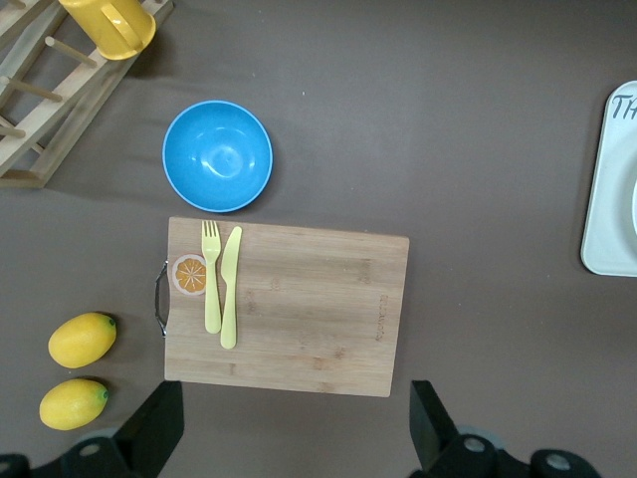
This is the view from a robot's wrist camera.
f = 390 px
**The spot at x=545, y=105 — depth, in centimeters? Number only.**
52.3

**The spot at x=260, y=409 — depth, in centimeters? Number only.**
57.7

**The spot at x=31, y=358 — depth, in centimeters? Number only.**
55.8

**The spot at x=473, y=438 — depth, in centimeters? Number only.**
10.5

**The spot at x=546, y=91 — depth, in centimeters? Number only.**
52.0

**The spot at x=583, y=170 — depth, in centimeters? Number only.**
53.7

